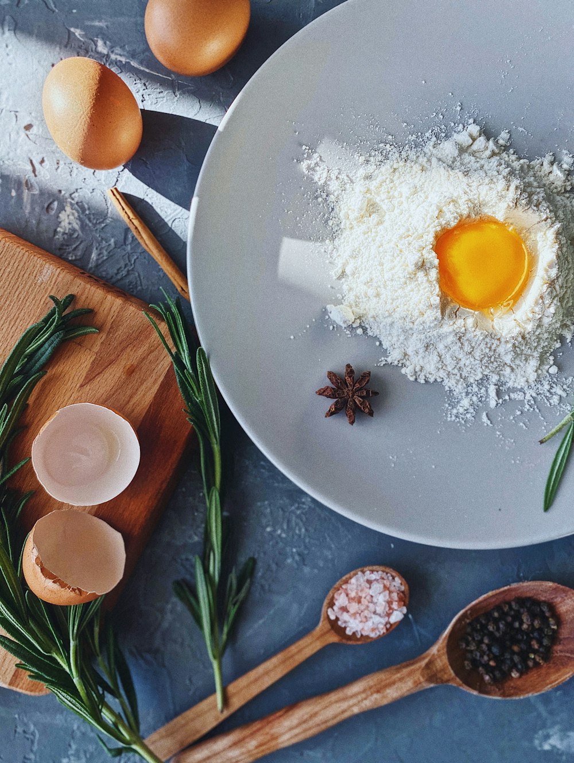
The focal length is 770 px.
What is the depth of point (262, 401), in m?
0.353
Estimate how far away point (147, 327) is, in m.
0.360
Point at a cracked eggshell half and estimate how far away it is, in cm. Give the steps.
Location: (85, 454)
Opposite edges: (34, 471), (136, 438)
Apparent span = sqrt((136 - 34)**2 + (471 - 438)**2) = 107 px
Actual span ~ 4.9 cm
Distance from the camera = focal length * actual span / apparent span = 770 * 4.9 / 107 = 35.3 cm
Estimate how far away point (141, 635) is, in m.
0.383
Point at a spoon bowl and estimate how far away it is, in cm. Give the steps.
Location: (330, 602)
Opposite edges: (330, 639), (394, 570)
Apparent span = sqrt((394 - 330)**2 + (639 - 570)**2) = 94 px
Actual span ~ 4.6 cm
Distance from the camera = focal length * actual span / apparent span = 770 * 4.6 / 94 = 37.7 cm
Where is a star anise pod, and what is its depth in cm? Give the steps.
Location: (348, 393)
Opposite edges: (326, 375), (372, 408)
Apparent span = sqrt((372 - 326)**2 + (408 - 375)**2) = 57 px
Actual span ~ 2.5 cm
Distance from the camera = focal length * actual span / apparent span = 770 * 2.5 / 57 = 33.8 cm
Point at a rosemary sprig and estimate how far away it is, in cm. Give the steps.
Location: (206, 426)
Opposite edges: (178, 301), (221, 710)
Apparent span = sqrt((221 - 178)**2 + (710 - 301)**2) = 411 px
Actual span ~ 19.3 cm
Distance from the camera = focal length * actual span / apparent span = 770 * 19.3 / 411 = 36.2 cm
